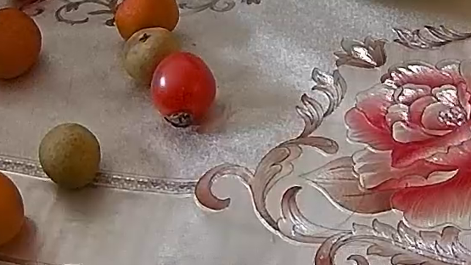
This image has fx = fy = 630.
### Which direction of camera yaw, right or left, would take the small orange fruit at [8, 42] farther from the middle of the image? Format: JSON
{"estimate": "right"}

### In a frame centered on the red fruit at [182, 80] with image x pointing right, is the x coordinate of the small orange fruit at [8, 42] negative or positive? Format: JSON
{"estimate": "negative"}

